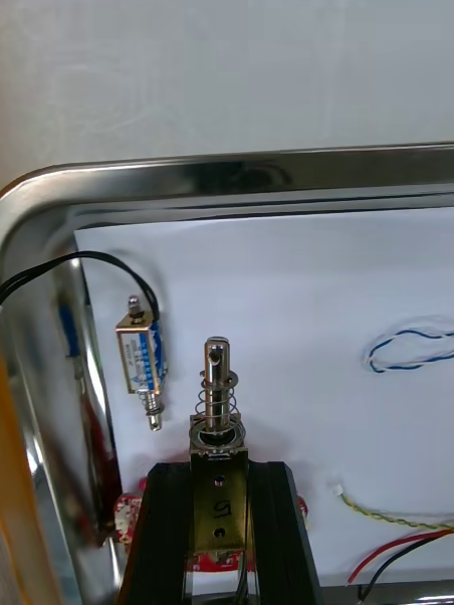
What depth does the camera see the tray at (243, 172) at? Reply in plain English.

That's 11.7 cm.

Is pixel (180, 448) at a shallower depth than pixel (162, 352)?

no

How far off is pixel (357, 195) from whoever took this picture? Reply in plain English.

13.0 cm or so.

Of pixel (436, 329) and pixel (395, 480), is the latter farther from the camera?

yes

